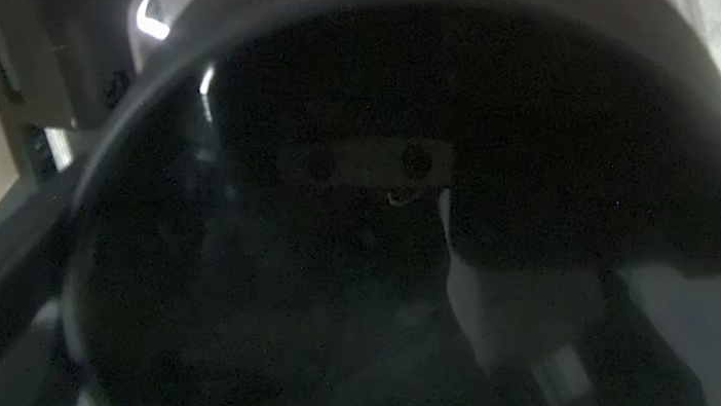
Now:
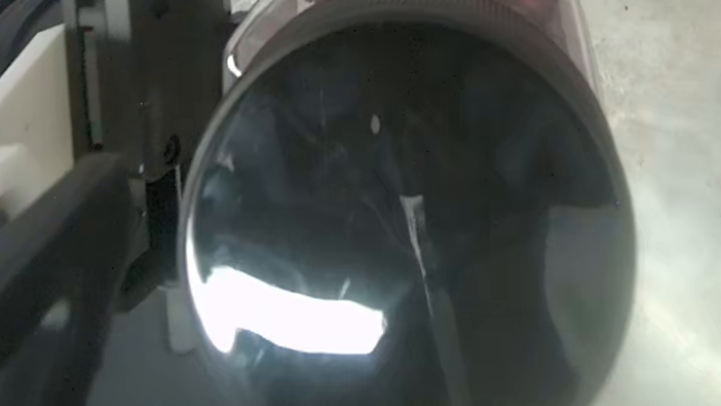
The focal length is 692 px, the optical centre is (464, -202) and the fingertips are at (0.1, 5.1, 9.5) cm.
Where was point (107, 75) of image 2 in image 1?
[6, 15]
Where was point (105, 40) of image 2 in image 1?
out of view
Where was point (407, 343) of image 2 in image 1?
out of view
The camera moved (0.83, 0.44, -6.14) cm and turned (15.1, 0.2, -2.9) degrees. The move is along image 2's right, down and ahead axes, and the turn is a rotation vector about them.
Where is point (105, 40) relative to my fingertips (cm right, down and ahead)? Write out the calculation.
In image 1: out of view, so can't triangulate
Depth ≈ 19.0 cm
Right of the camera ≈ -9.8 cm
Down from the camera ≈ 6.2 cm
Offset = (right, down, depth) − fingertips = (-9.8, 6.2, 19.0) − (0.1, 5.1, 9.5) = (-9.9, 1.1, 9.5) cm
Is that point where the fingertips would close? no
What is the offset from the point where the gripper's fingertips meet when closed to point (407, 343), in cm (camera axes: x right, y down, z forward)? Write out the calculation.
In image 1: out of view, so can't triangulate
Depth ≈ 12.3 cm
Right of the camera ≈ -1.0 cm
Down from the camera ≈ 9.1 cm
Offset = (right, down, depth) − fingertips = (-1.0, 9.1, 12.3) − (0.1, 5.1, 9.5) = (-1.1, 4.0, 2.8) cm
Is that point where the fingertips would close? no
